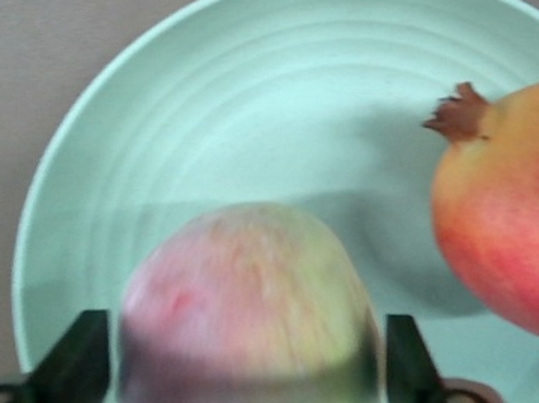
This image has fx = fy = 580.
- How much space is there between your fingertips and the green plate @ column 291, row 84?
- 0.087 m
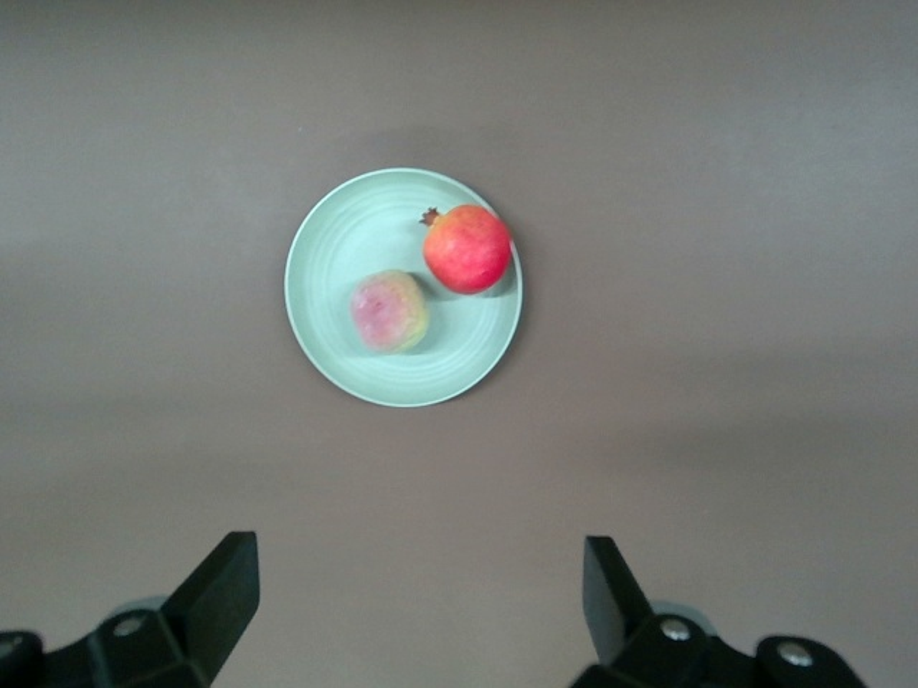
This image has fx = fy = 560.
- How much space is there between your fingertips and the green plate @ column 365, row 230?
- 0.424 m
